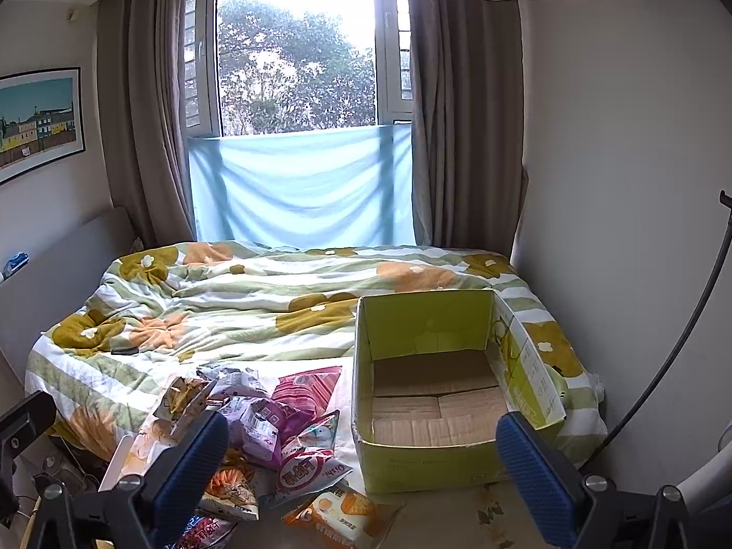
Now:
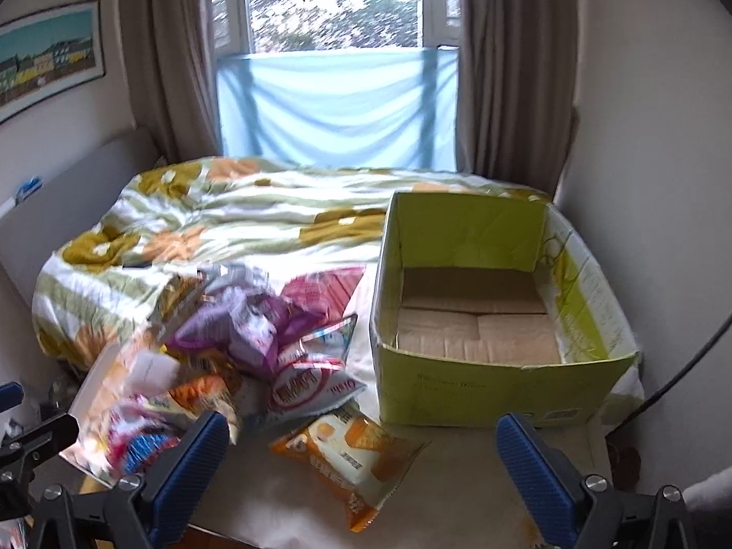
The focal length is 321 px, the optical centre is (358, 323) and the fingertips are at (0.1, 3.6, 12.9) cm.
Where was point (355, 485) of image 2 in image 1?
[352, 541]
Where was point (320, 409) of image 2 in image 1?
[319, 488]
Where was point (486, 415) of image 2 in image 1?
[448, 480]
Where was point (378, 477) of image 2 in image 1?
[369, 533]
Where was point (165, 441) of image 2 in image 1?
[200, 521]
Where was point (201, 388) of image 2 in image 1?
[225, 479]
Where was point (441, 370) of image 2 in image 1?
[406, 454]
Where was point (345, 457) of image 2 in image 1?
[343, 522]
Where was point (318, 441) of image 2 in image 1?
[320, 512]
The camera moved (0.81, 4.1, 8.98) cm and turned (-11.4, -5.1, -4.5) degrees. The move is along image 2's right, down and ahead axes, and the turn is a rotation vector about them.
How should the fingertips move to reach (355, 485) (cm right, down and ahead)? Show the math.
In image 1: (352, 541)
Lens distortion: too large to triangulate
Estimated depth ≈ 23.1 cm
Right of the camera ≈ -0.3 cm
Down from the camera ≈ 12.8 cm
Offset = (right, down, depth) - fingertips = (-0.3, 12.8, 23.1) - (0.1, 3.6, 12.9) = (-0.4, 9.2, 10.2) cm
If I closed now, would that point be between the fingertips? no
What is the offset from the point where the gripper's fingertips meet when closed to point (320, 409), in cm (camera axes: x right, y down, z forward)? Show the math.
In image 1: (319, 488)
Lens distortion: too large to triangulate
Estimated depth ≈ 27.8 cm
Right of the camera ≈ -3.4 cm
Down from the camera ≈ 7.7 cm
Offset = (right, down, depth) - fingertips = (-3.4, 7.7, 27.8) - (0.1, 3.6, 12.9) = (-3.5, 4.1, 14.9) cm
If I closed now, would that point be between the fingertips? no
